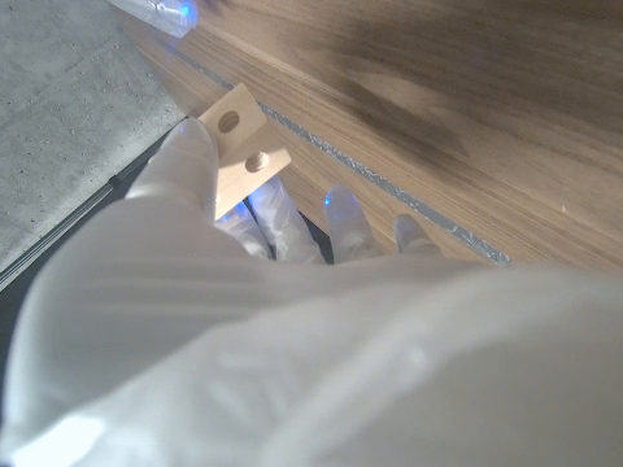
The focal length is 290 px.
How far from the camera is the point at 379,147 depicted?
254 mm

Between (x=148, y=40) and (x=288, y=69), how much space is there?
1.588 ft

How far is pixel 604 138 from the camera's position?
0.429 ft

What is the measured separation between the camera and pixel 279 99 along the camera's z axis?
13.03 inches

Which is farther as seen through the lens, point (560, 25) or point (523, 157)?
point (523, 157)

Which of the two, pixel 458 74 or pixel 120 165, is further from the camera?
pixel 120 165

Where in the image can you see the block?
(238, 161)

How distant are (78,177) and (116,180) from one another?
0.084 m

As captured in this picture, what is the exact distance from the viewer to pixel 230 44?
0.332 meters

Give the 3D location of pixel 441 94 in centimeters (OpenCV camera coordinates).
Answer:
(7.7, -7.6, 17.5)

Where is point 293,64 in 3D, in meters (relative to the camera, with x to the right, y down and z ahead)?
(-0.016, -0.141, 0.266)

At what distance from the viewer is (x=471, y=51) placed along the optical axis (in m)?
0.147

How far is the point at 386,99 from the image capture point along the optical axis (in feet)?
0.691

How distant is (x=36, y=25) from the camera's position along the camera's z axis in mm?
570

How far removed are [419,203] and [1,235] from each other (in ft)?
3.206

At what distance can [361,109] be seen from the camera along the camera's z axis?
0.239m

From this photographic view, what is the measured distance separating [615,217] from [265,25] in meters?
0.274

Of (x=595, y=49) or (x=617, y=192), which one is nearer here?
(x=595, y=49)
